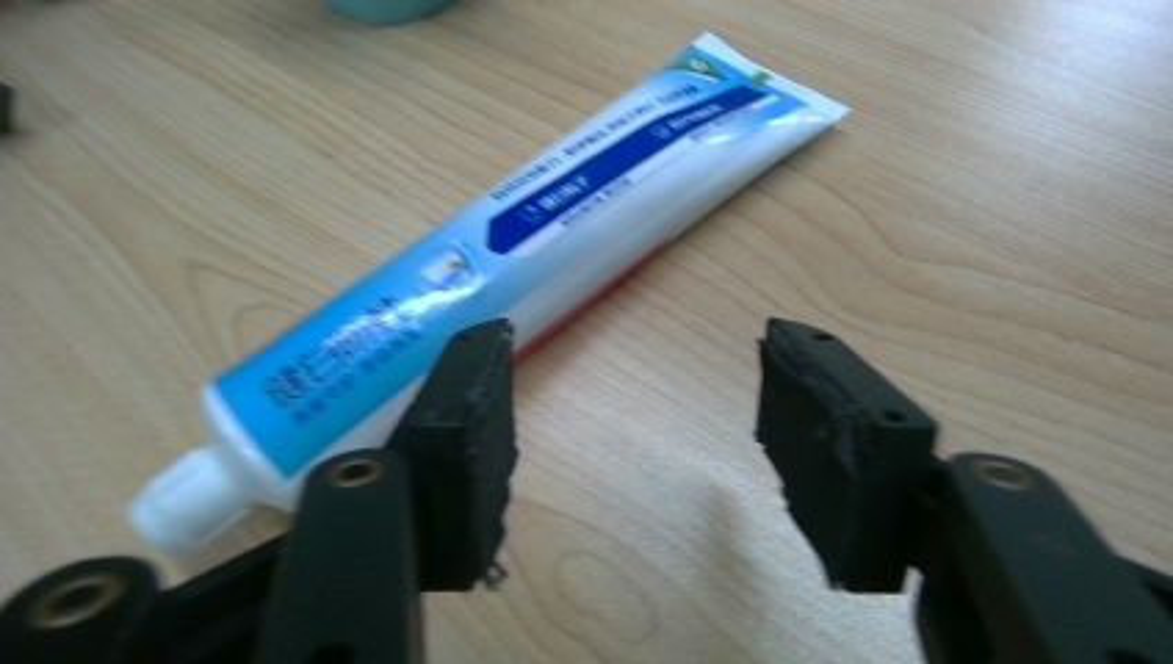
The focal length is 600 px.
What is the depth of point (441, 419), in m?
0.072
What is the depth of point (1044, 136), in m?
0.185
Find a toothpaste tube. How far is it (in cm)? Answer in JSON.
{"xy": [518, 261], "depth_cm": 14.2}
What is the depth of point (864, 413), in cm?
7.2
